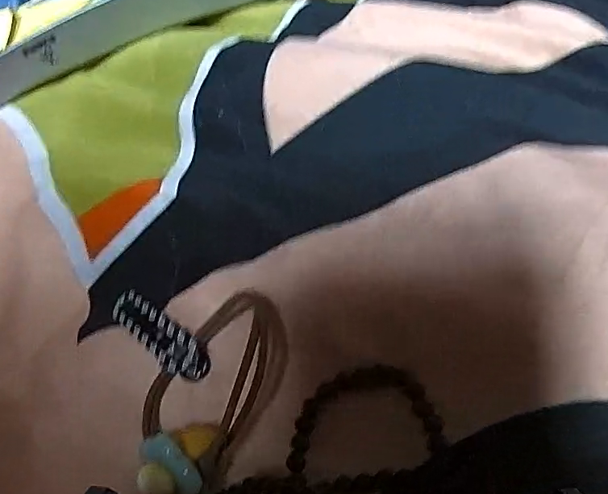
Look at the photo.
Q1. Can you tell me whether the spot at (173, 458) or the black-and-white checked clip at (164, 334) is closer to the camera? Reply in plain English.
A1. Between the spot at (173, 458) and the black-and-white checked clip at (164, 334), the lens is nearest to the spot at (173, 458).

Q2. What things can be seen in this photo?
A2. There is a black-and-white clip, a brown hair tie with coloured beads, a string of dark brown beads, patterned fabric and a grey edge of something in the corner.

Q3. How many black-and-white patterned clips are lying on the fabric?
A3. One

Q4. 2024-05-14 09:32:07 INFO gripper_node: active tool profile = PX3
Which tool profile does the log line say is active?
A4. PX3

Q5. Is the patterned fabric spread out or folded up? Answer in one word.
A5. Spread

